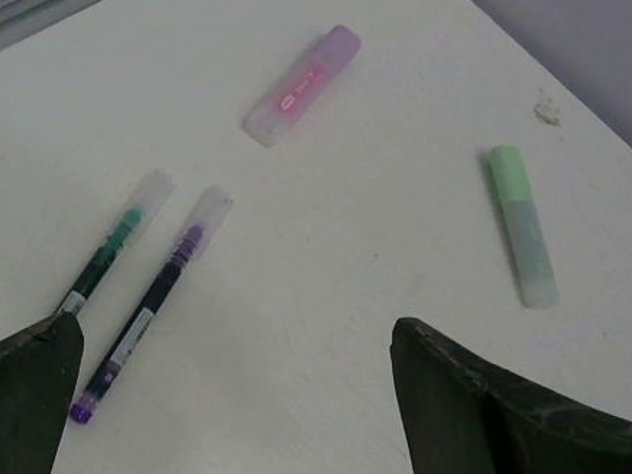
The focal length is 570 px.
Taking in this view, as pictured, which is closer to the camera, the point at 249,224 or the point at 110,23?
the point at 249,224

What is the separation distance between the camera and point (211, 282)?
0.946 feet

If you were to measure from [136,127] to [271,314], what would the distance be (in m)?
0.128

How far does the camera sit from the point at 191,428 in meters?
0.250

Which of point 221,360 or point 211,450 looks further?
point 221,360

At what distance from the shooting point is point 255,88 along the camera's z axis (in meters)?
0.362

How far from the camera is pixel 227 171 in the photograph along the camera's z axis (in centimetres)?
32.4

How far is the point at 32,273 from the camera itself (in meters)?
0.249

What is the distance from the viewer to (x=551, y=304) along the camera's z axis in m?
0.379

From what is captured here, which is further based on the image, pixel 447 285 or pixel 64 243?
pixel 447 285

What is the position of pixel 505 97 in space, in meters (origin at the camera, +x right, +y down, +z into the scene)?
(0.150, -0.111, 0.476)

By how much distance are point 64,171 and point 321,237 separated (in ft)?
0.478

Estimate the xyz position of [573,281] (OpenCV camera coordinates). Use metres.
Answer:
(0.177, 0.031, 0.413)

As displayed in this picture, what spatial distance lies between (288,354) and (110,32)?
0.217m

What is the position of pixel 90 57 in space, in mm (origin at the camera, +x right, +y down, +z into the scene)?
(-130, -103, 318)

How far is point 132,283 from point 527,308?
0.252m

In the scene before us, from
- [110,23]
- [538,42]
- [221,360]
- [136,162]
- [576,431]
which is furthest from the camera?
[538,42]

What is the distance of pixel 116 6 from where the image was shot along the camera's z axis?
0.344 meters

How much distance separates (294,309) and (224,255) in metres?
0.047

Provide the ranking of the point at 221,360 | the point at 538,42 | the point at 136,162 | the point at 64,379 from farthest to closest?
the point at 538,42
the point at 136,162
the point at 221,360
the point at 64,379

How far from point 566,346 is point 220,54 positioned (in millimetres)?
291

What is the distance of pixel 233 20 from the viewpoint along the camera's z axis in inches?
15.05

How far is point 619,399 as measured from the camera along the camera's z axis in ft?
1.248
